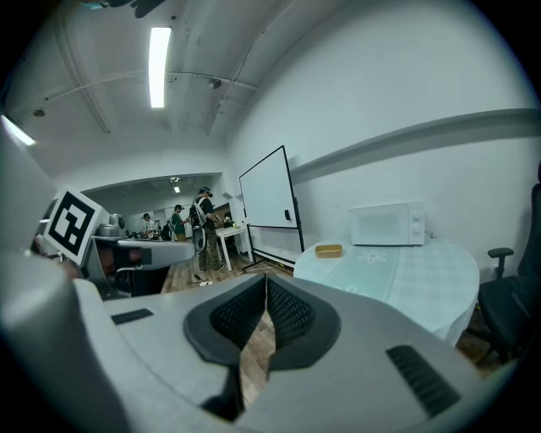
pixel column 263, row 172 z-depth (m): 1.61
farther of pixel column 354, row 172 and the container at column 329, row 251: pixel column 354, row 172
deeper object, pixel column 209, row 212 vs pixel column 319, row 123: pixel column 209, row 212
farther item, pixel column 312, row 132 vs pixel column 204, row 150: pixel column 204, row 150
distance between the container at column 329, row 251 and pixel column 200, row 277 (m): 2.46
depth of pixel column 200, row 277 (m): 2.16
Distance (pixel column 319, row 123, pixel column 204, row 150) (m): 2.68
